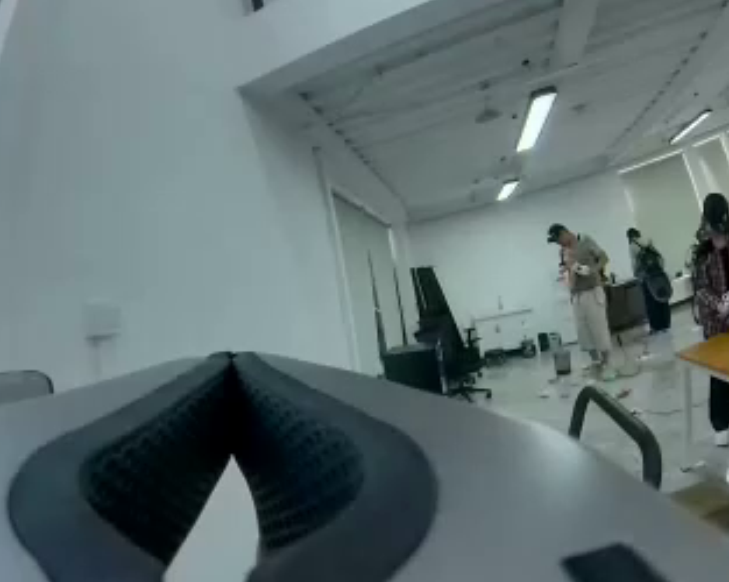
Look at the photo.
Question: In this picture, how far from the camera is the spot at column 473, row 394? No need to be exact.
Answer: Around 4.59 m.

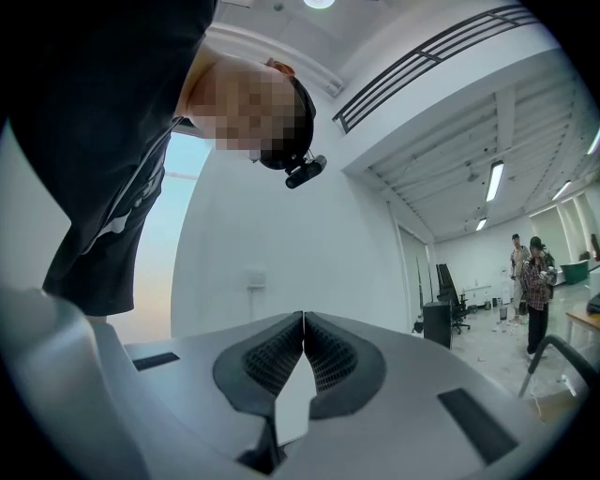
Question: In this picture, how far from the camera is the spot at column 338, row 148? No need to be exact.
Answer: Around 1.43 m.

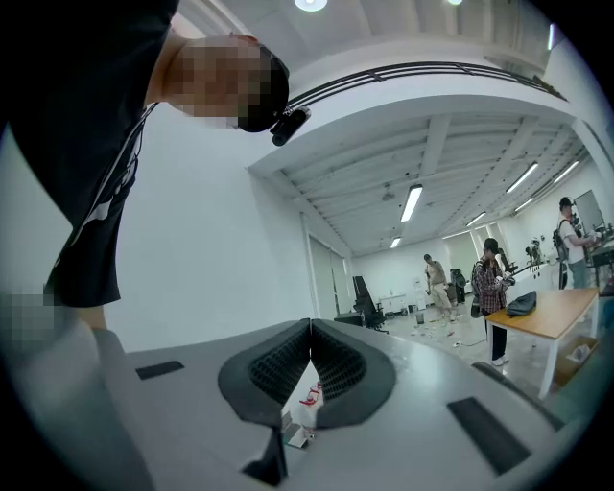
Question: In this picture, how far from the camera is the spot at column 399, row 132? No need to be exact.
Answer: Around 1.16 m.

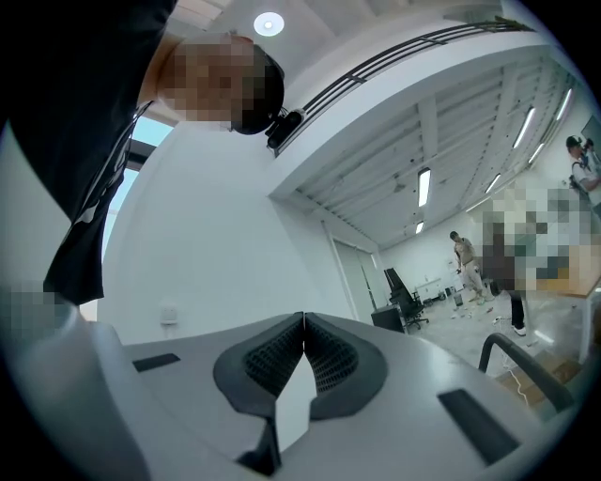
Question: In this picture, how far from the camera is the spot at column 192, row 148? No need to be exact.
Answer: Around 0.93 m.

